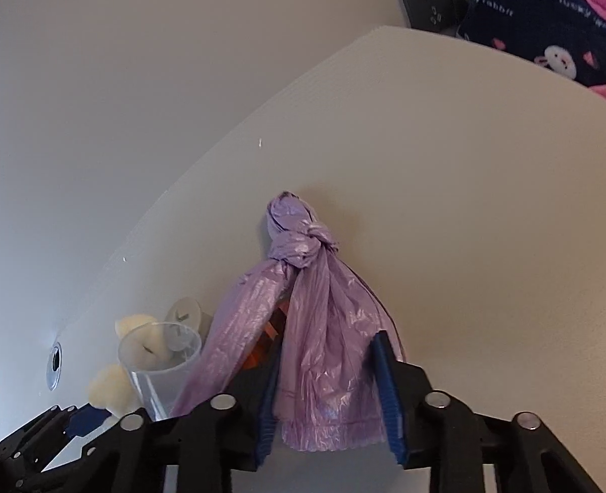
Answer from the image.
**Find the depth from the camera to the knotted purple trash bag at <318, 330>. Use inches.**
4.6in.

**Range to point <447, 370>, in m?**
0.112m.

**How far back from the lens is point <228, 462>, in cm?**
6.2cm.

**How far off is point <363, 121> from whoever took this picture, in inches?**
8.2in.

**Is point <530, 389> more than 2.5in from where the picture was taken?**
Yes.

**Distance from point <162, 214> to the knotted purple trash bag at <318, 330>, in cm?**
22.1cm.

